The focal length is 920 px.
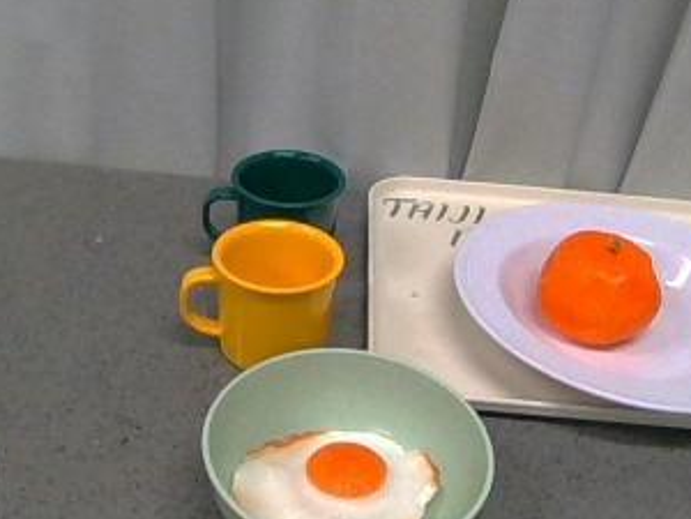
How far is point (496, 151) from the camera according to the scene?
2.417 ft

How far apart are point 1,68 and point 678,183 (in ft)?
1.790

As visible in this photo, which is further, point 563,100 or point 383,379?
point 563,100

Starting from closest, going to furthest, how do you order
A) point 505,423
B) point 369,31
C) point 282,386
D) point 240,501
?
point 240,501, point 282,386, point 505,423, point 369,31

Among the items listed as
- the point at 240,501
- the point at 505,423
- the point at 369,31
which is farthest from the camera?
the point at 369,31

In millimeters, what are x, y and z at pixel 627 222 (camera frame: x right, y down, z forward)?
(211, -27, 709)

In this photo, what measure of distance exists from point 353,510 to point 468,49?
404 millimetres

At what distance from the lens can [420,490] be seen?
45.0 cm

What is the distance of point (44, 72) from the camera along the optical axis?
28.45 inches

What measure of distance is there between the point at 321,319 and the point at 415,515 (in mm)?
144

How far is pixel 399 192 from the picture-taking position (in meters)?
0.748

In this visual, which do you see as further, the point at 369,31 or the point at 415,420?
the point at 369,31

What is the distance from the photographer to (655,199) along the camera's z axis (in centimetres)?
75.3

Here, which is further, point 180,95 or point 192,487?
point 180,95

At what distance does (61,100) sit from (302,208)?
26.9 centimetres

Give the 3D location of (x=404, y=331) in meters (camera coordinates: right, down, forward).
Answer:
(0.037, 0.046, 0.598)

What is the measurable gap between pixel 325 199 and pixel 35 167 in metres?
0.294

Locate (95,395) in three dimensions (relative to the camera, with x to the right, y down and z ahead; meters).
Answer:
(-0.144, 0.078, 0.518)

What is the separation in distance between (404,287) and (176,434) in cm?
20.9

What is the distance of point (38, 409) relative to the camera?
0.504 meters

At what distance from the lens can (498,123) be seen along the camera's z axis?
0.723m

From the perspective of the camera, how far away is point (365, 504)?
0.434m

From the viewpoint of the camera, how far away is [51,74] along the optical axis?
28.48 inches
